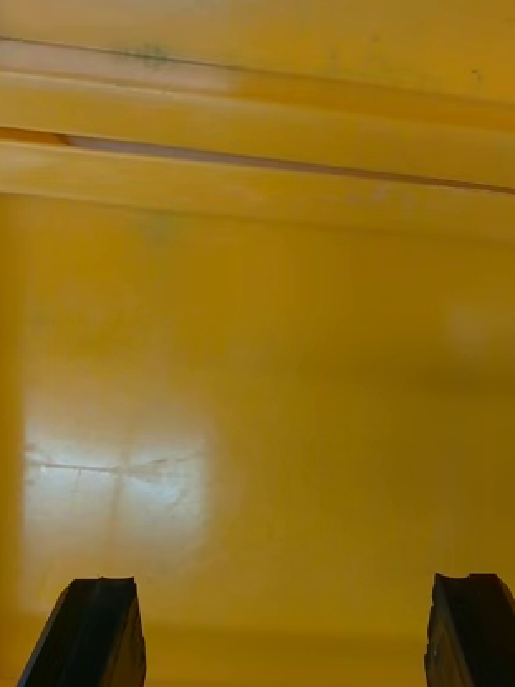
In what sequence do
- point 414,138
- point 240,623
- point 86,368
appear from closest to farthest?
1. point 414,138
2. point 86,368
3. point 240,623

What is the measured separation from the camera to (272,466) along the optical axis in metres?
0.296

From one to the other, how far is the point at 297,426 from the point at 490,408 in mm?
85

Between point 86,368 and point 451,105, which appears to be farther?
point 86,368

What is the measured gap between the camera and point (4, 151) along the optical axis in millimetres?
176

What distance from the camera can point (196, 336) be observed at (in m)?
0.269

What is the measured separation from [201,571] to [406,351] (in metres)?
0.148

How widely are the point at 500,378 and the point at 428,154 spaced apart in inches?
5.31

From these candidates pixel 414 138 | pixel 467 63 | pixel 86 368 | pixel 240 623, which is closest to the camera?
pixel 414 138

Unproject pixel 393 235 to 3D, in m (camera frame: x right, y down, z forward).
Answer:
(0.053, -0.042, 0.249)

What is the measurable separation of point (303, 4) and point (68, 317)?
0.489 feet

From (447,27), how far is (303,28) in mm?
50

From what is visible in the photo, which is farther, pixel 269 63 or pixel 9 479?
pixel 9 479

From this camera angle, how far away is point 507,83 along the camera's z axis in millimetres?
223

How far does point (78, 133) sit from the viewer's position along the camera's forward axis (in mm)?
173

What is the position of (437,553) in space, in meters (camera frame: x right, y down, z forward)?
(0.087, 0.101, 0.318)

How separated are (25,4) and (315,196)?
12.7 cm

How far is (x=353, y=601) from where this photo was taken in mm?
330

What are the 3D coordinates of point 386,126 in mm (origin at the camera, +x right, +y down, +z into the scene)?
(35, -58, 170)

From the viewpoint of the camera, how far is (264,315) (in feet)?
0.866

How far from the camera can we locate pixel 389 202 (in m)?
0.179

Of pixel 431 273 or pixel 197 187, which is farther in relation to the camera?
pixel 431 273

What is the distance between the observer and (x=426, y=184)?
0.584 ft
